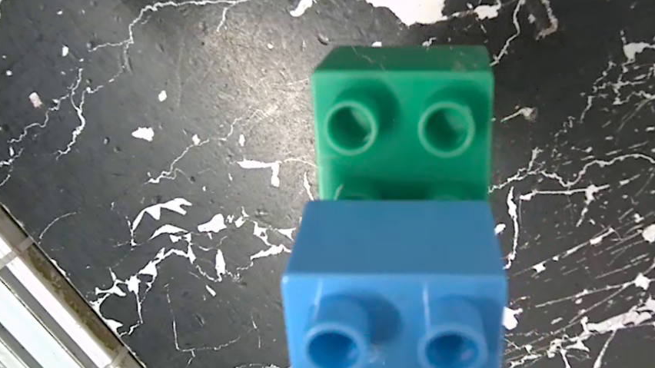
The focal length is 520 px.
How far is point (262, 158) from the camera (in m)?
0.224
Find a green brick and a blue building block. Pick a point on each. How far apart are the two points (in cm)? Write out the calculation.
Green brick: at (402, 104), depth ≈ 8.8 cm
Blue building block: at (397, 277), depth ≈ 7.2 cm
Gap across the image ≈ 2.3 cm
Depth gap = 8.8 - 7.2 = 1.6 cm
Distance = sqrt(gap across the image^2 + depth gap^2) = sqrt(2.3^2 + 1.6^2) = 2.8 cm
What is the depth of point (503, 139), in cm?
21.1
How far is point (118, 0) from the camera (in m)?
0.206
